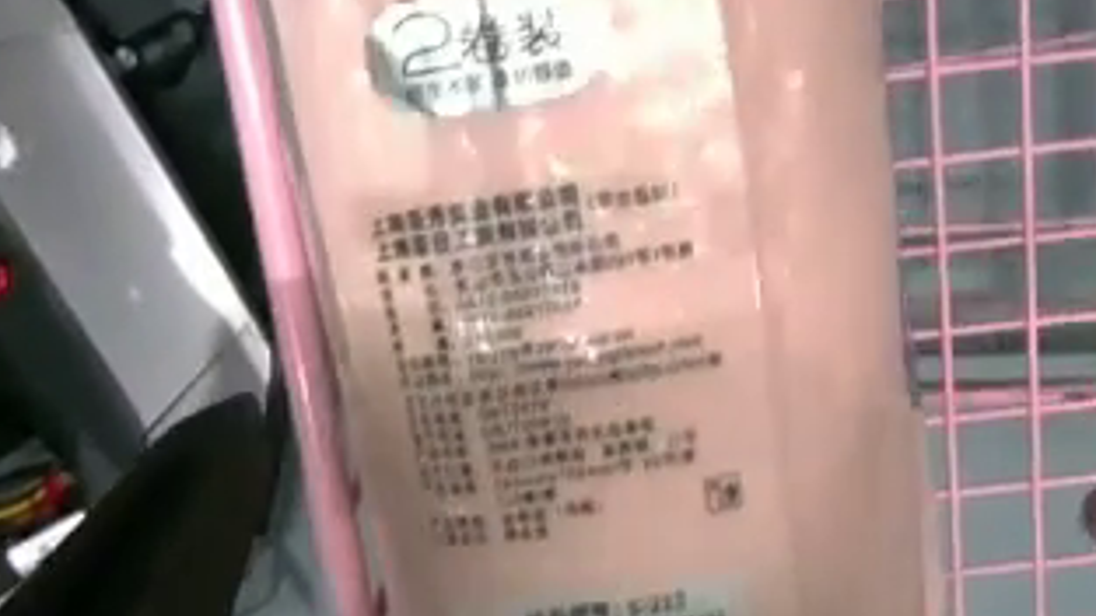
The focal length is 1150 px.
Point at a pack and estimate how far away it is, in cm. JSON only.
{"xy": [583, 547], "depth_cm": 14.5}
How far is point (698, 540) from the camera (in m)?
0.146
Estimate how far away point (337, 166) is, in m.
0.138
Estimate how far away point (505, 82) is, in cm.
13.1
